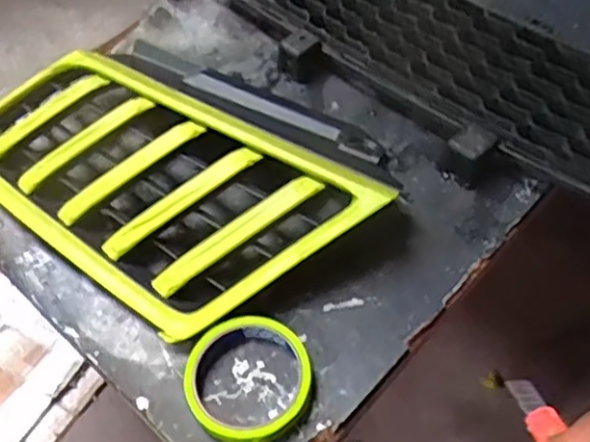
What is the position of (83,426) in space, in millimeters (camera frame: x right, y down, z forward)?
(-282, 274, 875)

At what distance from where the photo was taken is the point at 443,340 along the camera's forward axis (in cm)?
86.5

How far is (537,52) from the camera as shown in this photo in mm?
653

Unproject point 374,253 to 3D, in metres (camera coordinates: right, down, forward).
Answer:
(0.066, 0.027, 0.557)

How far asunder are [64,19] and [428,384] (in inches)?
42.77

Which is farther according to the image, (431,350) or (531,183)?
(431,350)

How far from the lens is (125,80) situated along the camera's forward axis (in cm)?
61.8

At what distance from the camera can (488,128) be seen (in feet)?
1.931

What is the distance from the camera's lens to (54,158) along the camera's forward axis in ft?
1.941

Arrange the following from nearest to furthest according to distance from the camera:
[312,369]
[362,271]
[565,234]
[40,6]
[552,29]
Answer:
[312,369], [362,271], [552,29], [565,234], [40,6]

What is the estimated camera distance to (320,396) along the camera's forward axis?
0.489 m

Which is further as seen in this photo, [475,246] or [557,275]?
[557,275]

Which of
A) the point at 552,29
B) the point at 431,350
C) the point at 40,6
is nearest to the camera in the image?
the point at 552,29

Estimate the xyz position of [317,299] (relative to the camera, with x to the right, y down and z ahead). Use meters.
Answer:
(0.018, 0.063, 0.537)

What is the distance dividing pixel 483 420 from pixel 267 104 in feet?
1.697

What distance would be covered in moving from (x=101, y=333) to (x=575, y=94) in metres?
0.471

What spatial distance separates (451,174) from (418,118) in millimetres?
66

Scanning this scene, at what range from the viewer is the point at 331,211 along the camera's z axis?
0.534 meters

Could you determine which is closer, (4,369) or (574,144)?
(574,144)

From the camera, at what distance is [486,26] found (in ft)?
2.250

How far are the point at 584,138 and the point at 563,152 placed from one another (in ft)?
0.117

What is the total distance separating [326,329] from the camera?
1.710ft

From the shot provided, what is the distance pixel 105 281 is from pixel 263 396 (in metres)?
0.162
